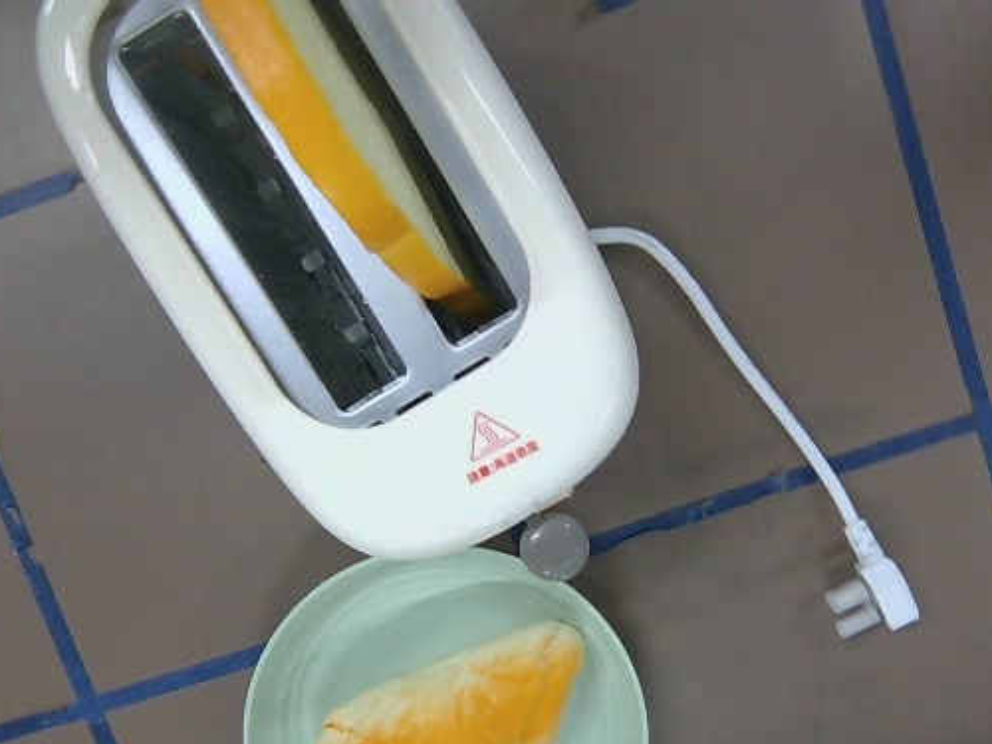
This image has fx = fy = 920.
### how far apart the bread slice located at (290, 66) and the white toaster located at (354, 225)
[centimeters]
3.8

